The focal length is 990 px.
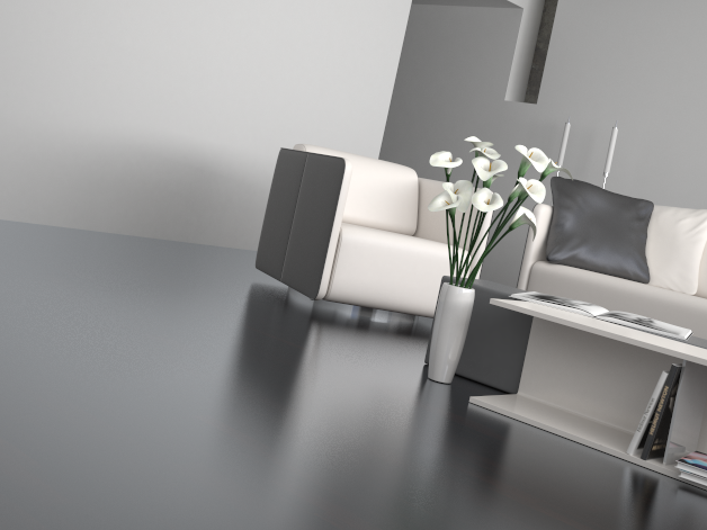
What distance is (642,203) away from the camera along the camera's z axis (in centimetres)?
516

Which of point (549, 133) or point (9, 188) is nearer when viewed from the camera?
point (9, 188)

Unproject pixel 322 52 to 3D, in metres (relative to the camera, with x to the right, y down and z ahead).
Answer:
(-0.20, -1.41, 6.46)

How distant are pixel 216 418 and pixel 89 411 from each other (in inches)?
11.6

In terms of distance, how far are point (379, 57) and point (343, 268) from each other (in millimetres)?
3073

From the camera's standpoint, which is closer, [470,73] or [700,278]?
[700,278]

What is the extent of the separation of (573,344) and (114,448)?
170 cm

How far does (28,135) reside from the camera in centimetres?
506

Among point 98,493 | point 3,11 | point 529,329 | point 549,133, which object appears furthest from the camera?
point 549,133

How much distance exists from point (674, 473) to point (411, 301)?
183 cm

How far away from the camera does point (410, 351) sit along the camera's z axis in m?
3.74

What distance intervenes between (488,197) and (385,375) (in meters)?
0.65

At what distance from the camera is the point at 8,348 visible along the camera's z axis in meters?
2.44

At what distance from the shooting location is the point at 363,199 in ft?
15.8

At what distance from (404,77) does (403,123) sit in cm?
43

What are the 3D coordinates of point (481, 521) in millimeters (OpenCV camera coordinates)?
(238, 474, 1932)

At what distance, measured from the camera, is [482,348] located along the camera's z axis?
339cm

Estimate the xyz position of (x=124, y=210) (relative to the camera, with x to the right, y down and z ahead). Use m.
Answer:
(-1.30, -0.31, 5.61)

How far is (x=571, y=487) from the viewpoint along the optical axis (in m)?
2.32

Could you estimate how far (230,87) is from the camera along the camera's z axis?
5961mm

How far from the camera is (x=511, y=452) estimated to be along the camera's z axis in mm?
2524

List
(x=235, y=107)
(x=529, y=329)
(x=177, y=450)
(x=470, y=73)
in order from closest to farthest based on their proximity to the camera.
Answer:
(x=177, y=450)
(x=529, y=329)
(x=235, y=107)
(x=470, y=73)
